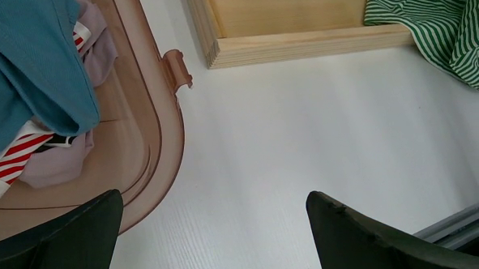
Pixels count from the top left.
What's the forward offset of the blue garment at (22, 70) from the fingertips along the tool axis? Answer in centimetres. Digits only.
11.6
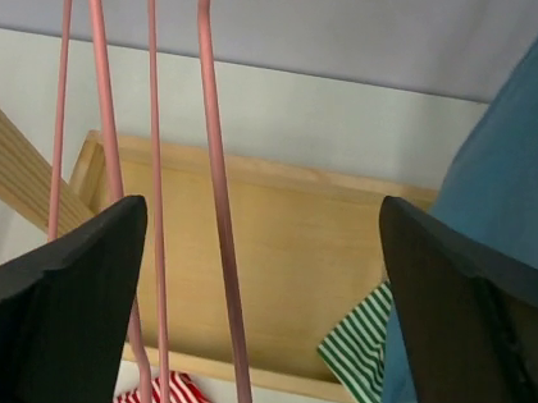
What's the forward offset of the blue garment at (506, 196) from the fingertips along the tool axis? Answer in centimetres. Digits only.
12.1
